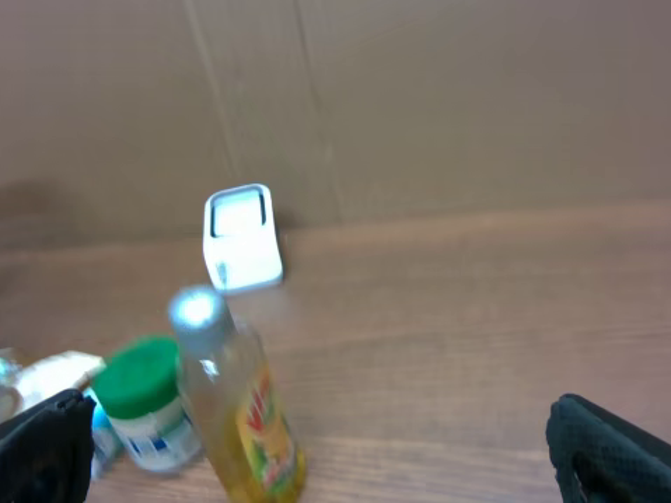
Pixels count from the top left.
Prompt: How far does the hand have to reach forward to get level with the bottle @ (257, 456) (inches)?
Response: 4.7in

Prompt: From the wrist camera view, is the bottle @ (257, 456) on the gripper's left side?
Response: yes

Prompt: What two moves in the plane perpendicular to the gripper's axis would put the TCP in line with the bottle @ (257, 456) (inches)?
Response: left 1.8in, then down 6.0in

